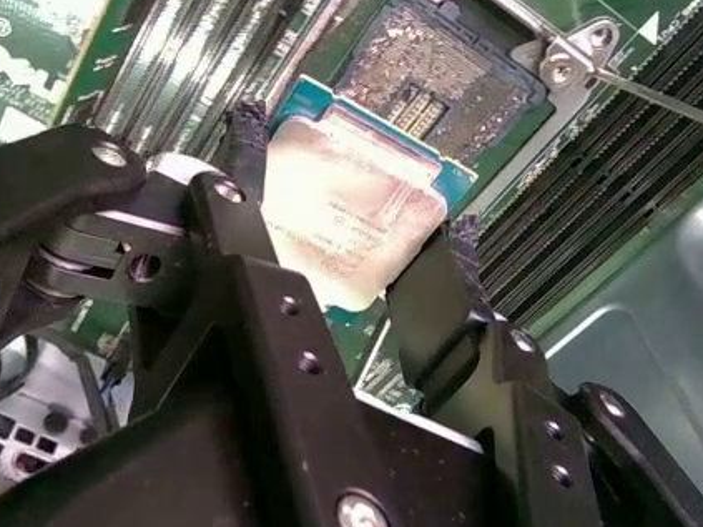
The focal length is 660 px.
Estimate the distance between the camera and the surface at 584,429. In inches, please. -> I'd estimate 4.5 in.
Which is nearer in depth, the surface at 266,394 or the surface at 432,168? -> The surface at 266,394 is closer to the camera.
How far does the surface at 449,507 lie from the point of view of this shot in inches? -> I'd estimate 3.2 in.
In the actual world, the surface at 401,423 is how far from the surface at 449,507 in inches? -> roughly 0.5 in
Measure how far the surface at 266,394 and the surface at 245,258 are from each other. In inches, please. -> Just about 1.0 in.
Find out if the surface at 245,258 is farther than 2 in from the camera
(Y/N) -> Y
